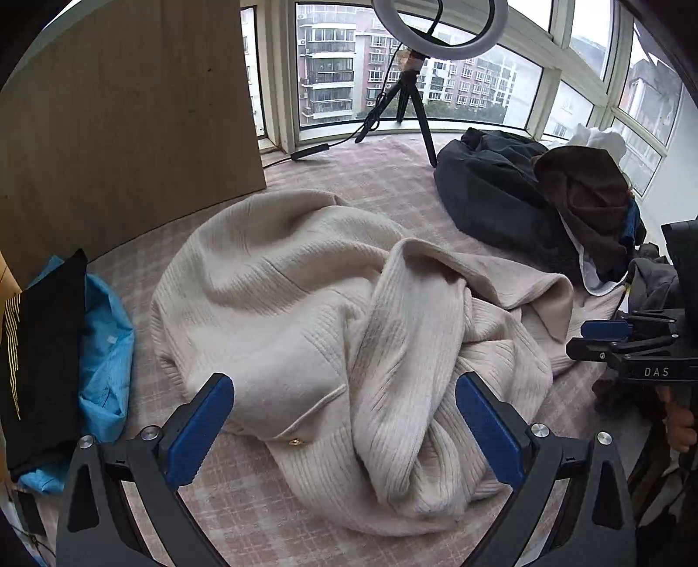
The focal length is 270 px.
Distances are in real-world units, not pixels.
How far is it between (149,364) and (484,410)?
26.8 centimetres

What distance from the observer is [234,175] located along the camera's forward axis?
0.350 meters

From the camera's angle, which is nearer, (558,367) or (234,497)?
(234,497)

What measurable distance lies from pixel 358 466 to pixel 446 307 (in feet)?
0.427

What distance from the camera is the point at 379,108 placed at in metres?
0.418

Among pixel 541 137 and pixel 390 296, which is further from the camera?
pixel 541 137

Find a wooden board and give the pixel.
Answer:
(131, 109)

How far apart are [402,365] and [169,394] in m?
0.197

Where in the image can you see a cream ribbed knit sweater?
(306, 305)

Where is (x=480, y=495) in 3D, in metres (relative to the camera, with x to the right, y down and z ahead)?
(0.096, 0.144, 0.133)

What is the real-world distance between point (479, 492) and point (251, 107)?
1.599 feet

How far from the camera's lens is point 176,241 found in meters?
0.301

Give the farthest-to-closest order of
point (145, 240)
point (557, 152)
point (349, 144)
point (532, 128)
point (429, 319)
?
1. point (532, 128)
2. point (349, 144)
3. point (145, 240)
4. point (557, 152)
5. point (429, 319)

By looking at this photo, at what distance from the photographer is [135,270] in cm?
27.1

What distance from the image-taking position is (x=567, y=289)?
20.8 cm

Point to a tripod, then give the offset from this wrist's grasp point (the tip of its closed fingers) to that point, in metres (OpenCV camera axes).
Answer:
(415,66), offset (0.123, -0.436, 0.207)

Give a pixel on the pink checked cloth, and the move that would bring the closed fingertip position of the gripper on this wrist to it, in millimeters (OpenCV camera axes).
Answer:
(375, 183), offset (46, -200, 253)

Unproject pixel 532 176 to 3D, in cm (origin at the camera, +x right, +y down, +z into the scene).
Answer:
(27.2, -16.9, 29.5)

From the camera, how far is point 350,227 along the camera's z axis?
24.5 cm

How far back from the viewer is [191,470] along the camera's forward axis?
0.202ft

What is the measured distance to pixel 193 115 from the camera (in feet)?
0.868
